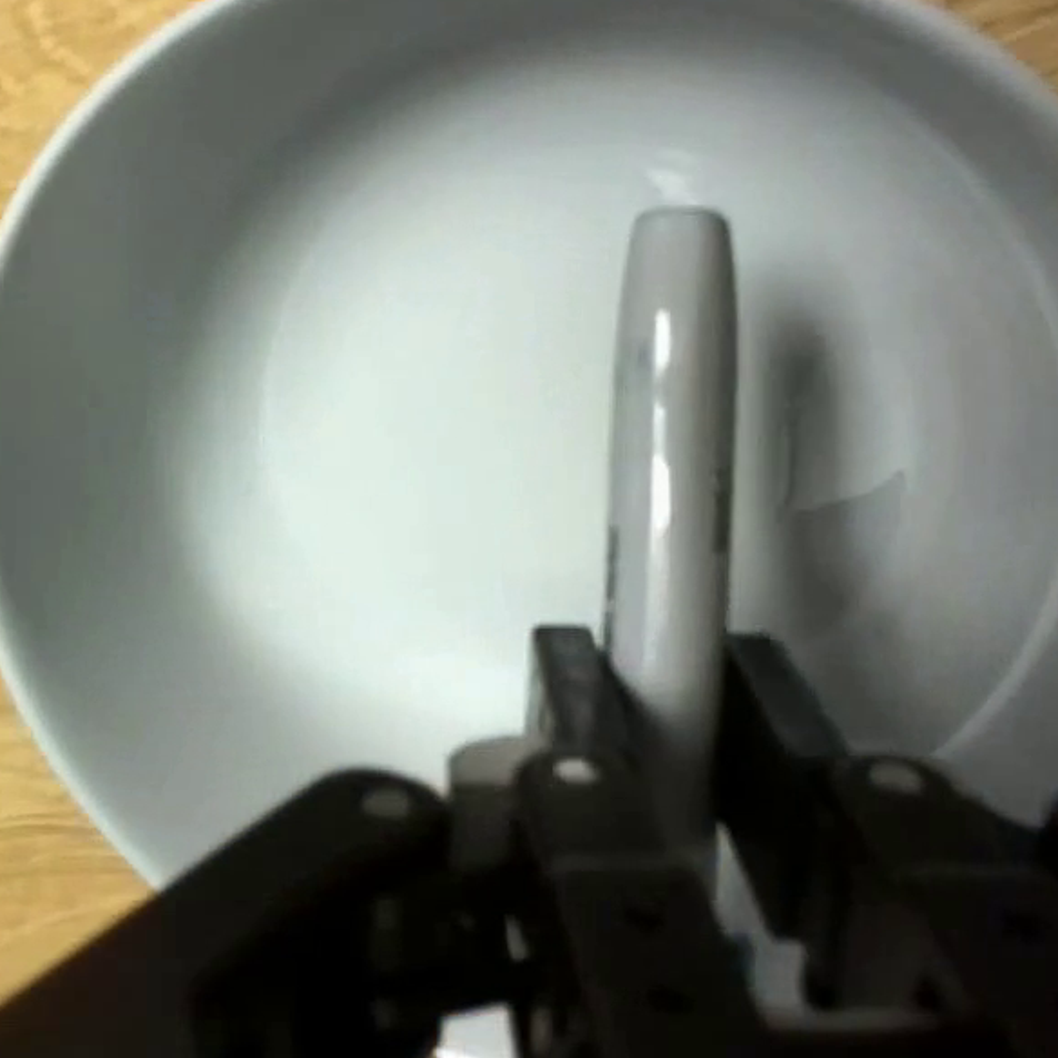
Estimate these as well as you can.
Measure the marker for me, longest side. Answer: 2.4 in
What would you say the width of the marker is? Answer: 0.5 in
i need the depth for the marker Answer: 6.0 in
